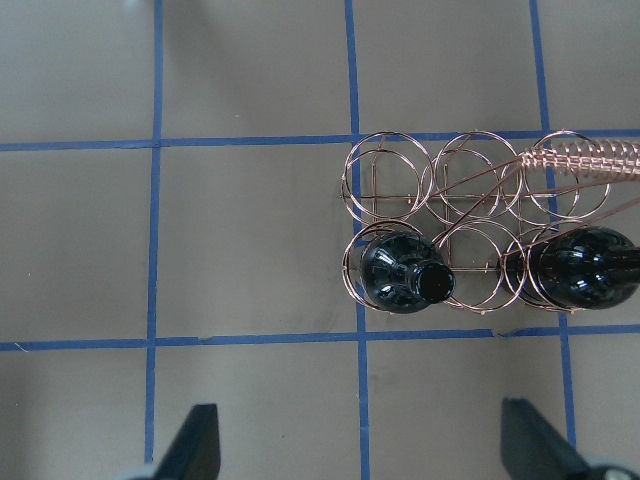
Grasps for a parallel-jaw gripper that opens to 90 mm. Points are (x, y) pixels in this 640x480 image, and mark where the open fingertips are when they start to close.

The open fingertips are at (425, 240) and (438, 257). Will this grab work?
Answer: No

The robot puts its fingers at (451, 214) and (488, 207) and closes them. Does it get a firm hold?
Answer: No

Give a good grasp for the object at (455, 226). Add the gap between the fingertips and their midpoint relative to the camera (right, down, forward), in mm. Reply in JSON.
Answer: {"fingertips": [[454, 198], [491, 236]], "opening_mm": 63, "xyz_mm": [180, -27, 554]}

